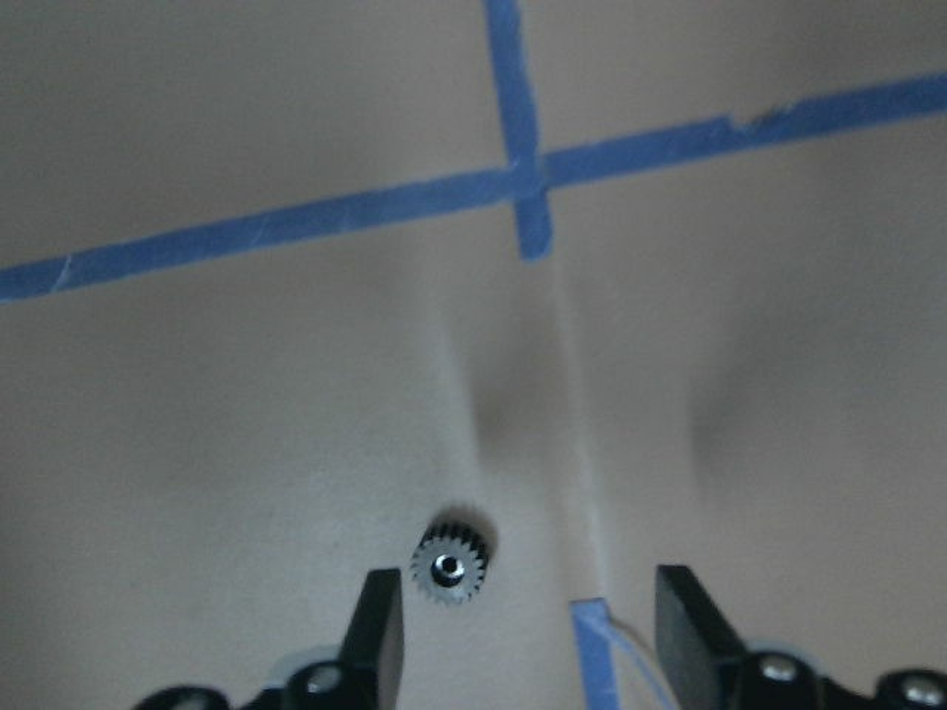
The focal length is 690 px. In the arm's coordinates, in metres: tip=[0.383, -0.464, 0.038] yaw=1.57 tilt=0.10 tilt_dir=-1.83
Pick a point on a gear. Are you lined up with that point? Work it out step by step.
Gear: pixel (449, 567)
Spot straight below the gripper: (531, 532)
Offset right in the picture ≈ -0.025 m
Offset up in the picture ≈ -0.010 m
Picture right, in the arm's axes = (cos(yaw), sin(yaw)) = (cos(1.57), sin(1.57)) = (0.001, 1.000)
Picture up, in the arm's axes = (-sin(yaw), cos(yaw)) = (-1.000, 0.001)
Move = offset right × picture right + offset up × picture up = -0.025 × (0.001, 1.000) + (-0.010) × (-1.000, 0.001) = (0.010, -0.025) m
Target = tip + move = (0.383, -0.464) + (0.010, -0.025) = (0.393, -0.489) m
Distance to move = √(0.010² + (-0.025)²) = 0.027 m
Lined up (within 0.02 m)? 0.027 ≥ 0.02, so no
